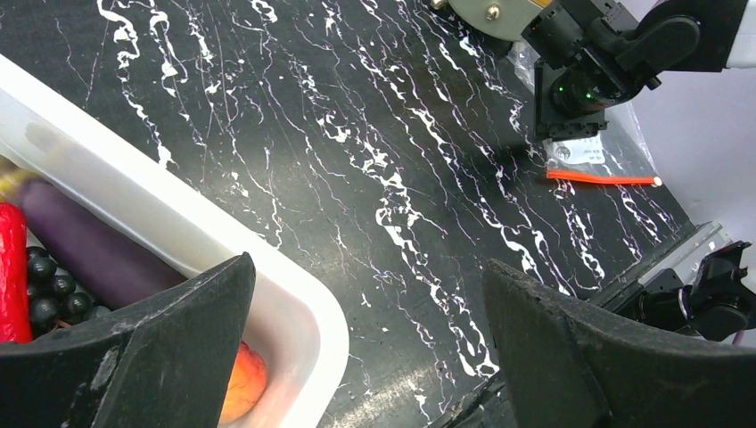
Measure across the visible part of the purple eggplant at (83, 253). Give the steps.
True size ≈ 4.2 cm
Edges: (70, 272), (105, 224)
Apparent size = √((105 − 70)² + (272 − 224)²) = 59 px
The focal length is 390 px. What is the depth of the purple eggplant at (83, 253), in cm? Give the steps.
Depth = focal length × true size / apparent size = 390 × 4.2 / 59 = 27.8 cm
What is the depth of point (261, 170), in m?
0.403
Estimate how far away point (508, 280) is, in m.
0.119
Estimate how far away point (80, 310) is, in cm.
27.3
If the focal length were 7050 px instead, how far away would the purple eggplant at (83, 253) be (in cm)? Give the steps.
Depth = focal length × true size / apparent size = 7050 × 4.2 / 59 = 501.9 cm
